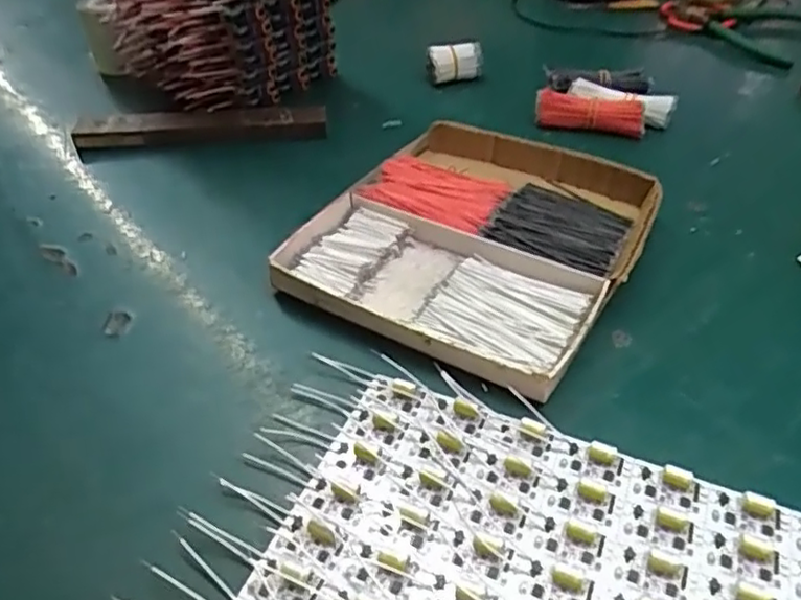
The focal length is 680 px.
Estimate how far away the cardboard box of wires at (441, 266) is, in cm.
44.1
